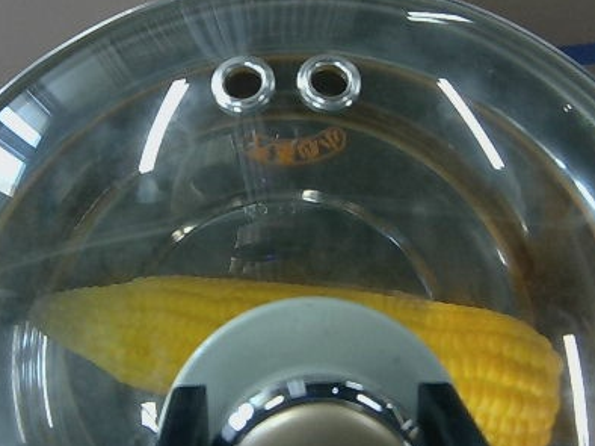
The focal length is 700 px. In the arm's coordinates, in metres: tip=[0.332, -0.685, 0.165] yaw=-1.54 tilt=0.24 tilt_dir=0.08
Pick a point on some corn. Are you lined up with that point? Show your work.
Corn: pixel (139, 330)
Going straight down, the gripper lands at: (311, 422)
Gap right in the image ≈ -0.054 m
Gap up in the image ≈ 0.016 m
Image right, in the arm's axes = (cos(yaw), sin(yaw)) = (cos(-1.54), sin(-1.54)) = (0.031, -1.000)
Image up, in the arm's axes = (-sin(yaw), cos(yaw)) = (1.000, 0.031)
Move = gap right * image right + gap up * image up = -0.054 * (0.031, -1.000) + 0.016 * (1.000, 0.031) = (0.014, 0.054) m
Target = tip + move = (0.332, -0.685) + (0.014, 0.054) = (0.346, -0.631) m
Distance to move = sqrt(0.014^2 + 0.054^2) = 0.056 m
Lined up (within 0.02 m)? 0.056 >= 0.02, so no
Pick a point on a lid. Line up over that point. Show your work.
Lid: pixel (340, 138)
Going straight down, the gripper lands at: (311, 422)
Gap right in the image ≈ 0.016 m
Gap up in the image ≈ 0.080 m
Image right, in the arm's axes = (cos(yaw), sin(yaw)) = (cos(-1.54), sin(-1.54)) = (0.031, -1.000)
Image up, in the arm's axes = (-sin(yaw), cos(yaw)) = (1.000, 0.031)
Move = gap right * image right + gap up * image up = 0.016 * (0.031, -1.000) + 0.080 * (1.000, 0.031) = (0.080, -0.014) m
Target = tip + move = (0.332, -0.685) + (0.080, -0.014) = (0.412, -0.699) m
Distance to move = sqrt(0.080^2 + (-0.014)^2) = 0.081 m
Already lined up (within 0.02 m)? 0.081 >= 0.02, so no
